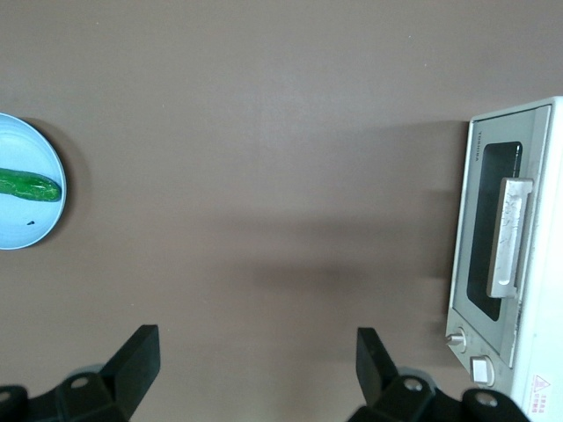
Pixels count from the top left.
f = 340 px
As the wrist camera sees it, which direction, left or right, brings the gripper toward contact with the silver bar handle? right
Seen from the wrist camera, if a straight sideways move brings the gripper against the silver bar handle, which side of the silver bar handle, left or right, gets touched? left
